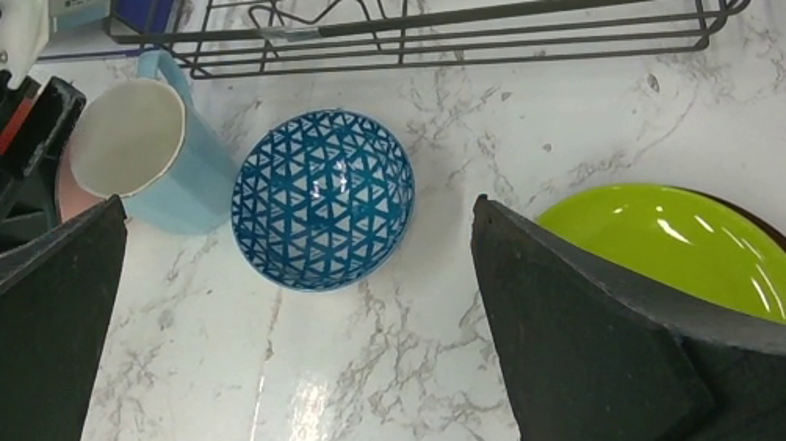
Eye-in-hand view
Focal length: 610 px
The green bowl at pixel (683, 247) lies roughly 11 inches from the fingertips.
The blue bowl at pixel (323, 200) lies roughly 11 inches from the fingertips.
